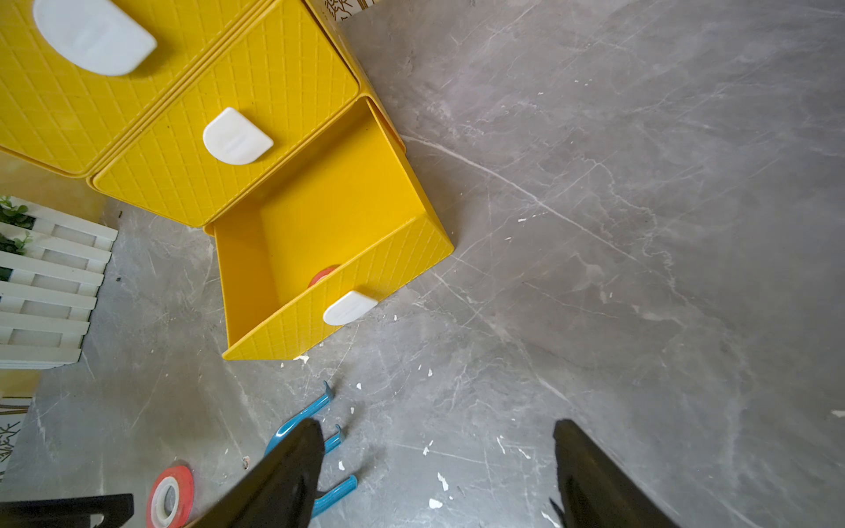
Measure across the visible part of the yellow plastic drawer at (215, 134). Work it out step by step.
Real size ≈ 18.6 cm
Edges: (135, 204), (327, 39)
Apparent size = √((327 - 135)² + (204 - 39)²) = 253 px
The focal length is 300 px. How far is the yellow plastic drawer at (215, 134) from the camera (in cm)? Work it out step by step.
Distance = focal length × real size / apparent size = 300 × 18.6 / 253 = 22.1 cm
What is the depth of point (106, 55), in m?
0.155
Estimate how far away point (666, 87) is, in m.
0.223
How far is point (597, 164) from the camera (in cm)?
22.5
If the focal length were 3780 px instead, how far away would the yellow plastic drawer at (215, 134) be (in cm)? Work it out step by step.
Distance = focal length × real size / apparent size = 3780 × 18.6 / 253 = 277.9 cm
